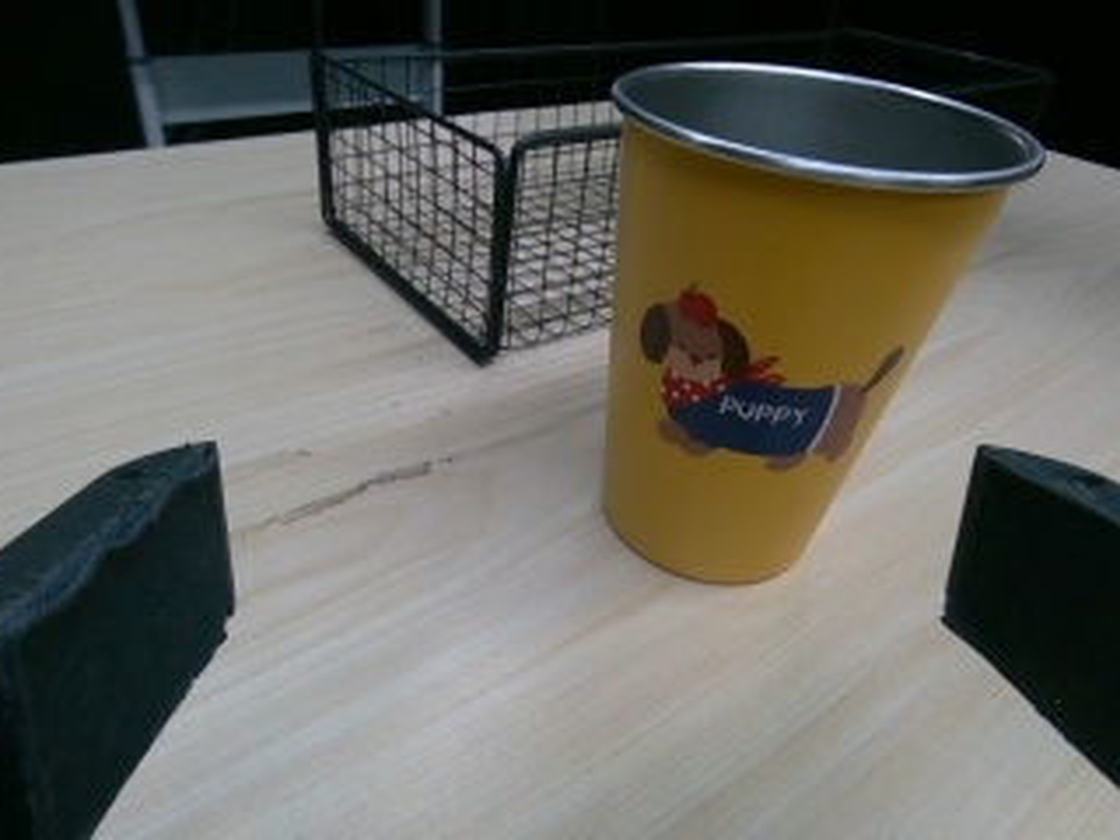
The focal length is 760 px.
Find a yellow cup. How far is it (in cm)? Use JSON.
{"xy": [817, 183], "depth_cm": 12.7}
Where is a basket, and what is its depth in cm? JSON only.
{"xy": [467, 138], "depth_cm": 24.1}
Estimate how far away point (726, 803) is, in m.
0.15
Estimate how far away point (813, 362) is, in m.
0.15
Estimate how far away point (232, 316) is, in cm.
29.6
